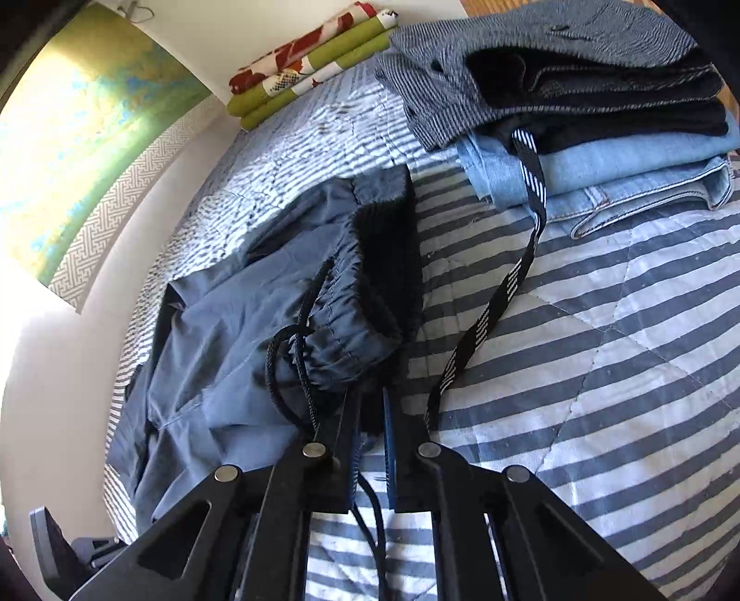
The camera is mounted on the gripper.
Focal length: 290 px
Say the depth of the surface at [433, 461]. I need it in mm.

Estimated at 70 mm.

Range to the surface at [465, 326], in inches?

Somewhere near 5.6 in.

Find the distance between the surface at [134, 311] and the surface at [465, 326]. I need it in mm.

Best guess: 1020 mm.

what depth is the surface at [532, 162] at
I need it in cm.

Around 10.8 cm.

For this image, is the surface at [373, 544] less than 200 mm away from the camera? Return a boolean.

True

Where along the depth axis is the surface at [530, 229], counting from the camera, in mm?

Maybe 143 mm.

